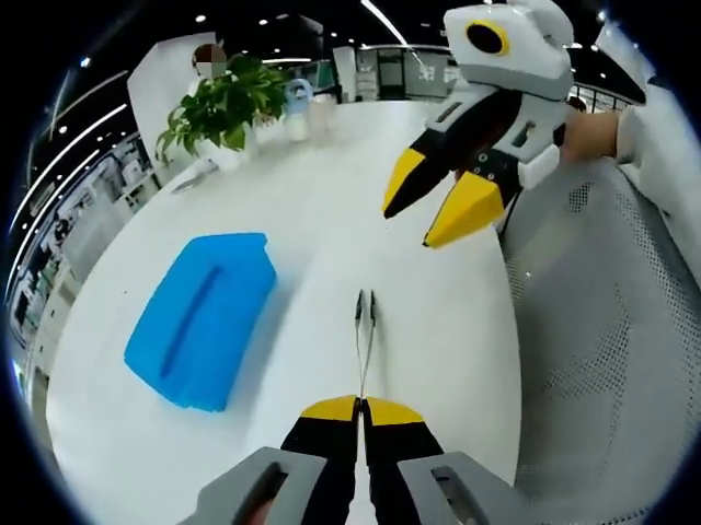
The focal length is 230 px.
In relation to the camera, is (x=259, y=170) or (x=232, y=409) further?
(x=259, y=170)

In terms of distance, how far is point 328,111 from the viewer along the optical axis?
1.477ft

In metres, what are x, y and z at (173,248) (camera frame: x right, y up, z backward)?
(-0.352, 0.063, -0.320)

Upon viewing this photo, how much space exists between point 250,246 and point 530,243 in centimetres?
31.1

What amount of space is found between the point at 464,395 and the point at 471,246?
0.17 meters

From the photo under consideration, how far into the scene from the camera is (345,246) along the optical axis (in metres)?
0.26

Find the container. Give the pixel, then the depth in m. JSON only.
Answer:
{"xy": [203, 317], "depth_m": 0.213}

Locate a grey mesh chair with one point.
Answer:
(613, 361)

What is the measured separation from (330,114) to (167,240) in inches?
18.98

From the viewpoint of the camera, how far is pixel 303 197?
34.8 centimetres

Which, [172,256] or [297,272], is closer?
[297,272]

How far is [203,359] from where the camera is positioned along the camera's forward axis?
0.437 ft

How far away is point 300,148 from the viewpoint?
0.54 metres

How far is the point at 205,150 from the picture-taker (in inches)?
19.17

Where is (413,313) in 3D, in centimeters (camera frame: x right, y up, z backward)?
(4.4, -2.7, -19.9)

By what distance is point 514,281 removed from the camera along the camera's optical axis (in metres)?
0.22

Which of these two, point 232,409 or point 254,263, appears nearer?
point 232,409

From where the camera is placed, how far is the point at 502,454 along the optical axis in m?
0.11

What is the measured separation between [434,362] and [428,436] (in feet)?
0.34
